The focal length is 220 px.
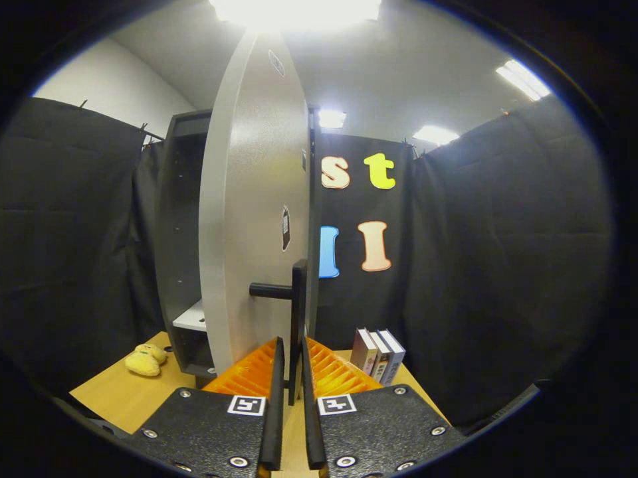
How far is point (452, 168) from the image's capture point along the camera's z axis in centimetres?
92.1

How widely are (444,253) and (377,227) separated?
411 mm

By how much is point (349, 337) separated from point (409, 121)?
281.5 centimetres

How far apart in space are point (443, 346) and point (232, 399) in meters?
1.125

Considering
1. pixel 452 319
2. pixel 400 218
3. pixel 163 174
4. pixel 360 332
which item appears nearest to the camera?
pixel 163 174

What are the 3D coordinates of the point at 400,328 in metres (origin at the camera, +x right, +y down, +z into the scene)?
(0.486, 0.585, 1.099)

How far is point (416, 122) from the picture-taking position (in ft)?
7.332

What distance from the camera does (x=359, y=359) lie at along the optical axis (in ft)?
1.968

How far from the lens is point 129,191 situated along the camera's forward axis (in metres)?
0.893

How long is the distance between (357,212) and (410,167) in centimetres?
53.4

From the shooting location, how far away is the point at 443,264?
3.144ft

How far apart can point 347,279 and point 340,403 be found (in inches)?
43.83

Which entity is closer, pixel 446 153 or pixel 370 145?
pixel 446 153

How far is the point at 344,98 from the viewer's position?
1948mm

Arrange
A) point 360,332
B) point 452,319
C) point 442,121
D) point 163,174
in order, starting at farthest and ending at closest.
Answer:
point 442,121 → point 452,319 → point 360,332 → point 163,174

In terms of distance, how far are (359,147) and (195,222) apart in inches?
43.79

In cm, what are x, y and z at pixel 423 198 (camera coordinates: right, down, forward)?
(61.5, -27.5, 115.1)

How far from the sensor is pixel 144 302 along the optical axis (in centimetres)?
84.2

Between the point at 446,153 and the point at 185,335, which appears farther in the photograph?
the point at 446,153

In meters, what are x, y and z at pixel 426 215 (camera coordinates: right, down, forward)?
(0.609, -0.155, 1.113)

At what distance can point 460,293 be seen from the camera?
0.816m

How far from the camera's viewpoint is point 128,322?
0.744m

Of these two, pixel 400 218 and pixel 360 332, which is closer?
pixel 360 332
